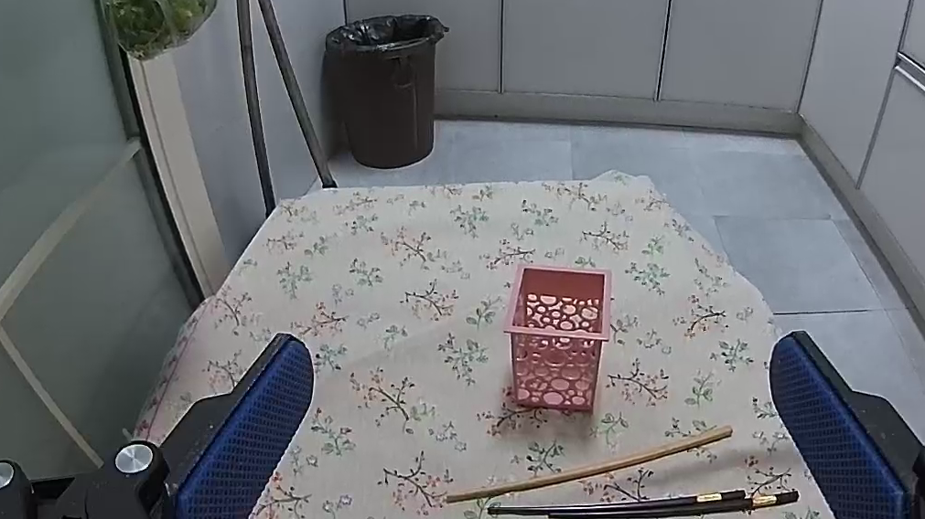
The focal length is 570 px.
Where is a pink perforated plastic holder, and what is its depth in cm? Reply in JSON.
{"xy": [562, 306], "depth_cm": 46.6}
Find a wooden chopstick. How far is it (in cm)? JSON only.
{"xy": [715, 434], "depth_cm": 42.2}
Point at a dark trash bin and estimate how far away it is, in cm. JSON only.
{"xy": [379, 58], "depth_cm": 111.0}
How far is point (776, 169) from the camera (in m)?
1.344
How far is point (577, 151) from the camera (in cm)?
137.2
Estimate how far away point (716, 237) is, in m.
1.099
